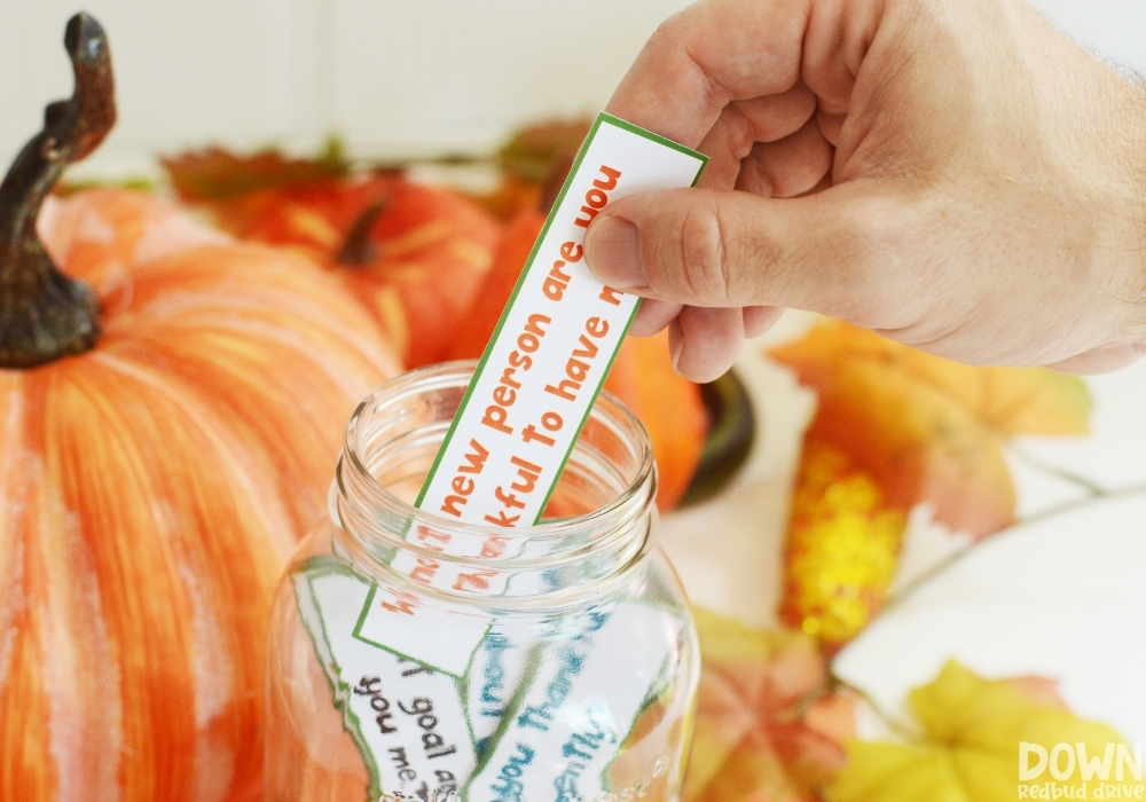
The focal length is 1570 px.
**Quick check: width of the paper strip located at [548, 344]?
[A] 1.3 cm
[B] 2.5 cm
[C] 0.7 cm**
[B]

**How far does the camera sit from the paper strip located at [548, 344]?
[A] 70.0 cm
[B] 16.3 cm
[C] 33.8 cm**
[C]

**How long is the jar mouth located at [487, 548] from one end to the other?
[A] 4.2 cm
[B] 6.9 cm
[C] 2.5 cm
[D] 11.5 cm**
[B]

